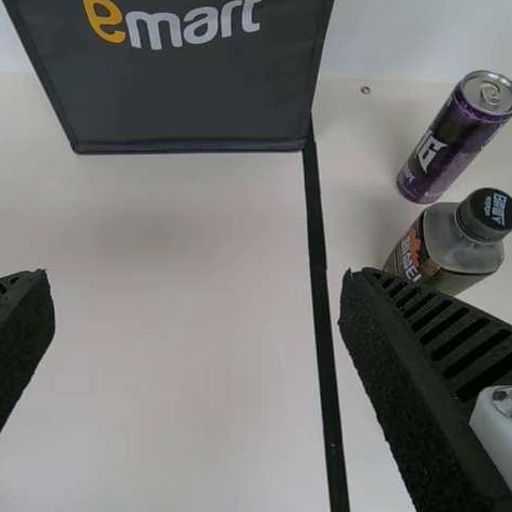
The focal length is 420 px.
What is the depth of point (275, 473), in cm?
38.3
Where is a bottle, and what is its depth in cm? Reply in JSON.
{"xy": [452, 248], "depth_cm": 33.9}
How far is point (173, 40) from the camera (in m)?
0.37
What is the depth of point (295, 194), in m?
0.51
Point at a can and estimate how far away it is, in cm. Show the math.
Pixel: (485, 99)
Endpoints: (401, 194), (505, 77)
Size in pixels = sqrt((505 - 401)^2 + (194 - 77)^2) = 157 px
Physical size: about 15.6 cm
Distance = focal length * physical size / size in pixels = 420 * 15.6 / 157 = 41.7 cm
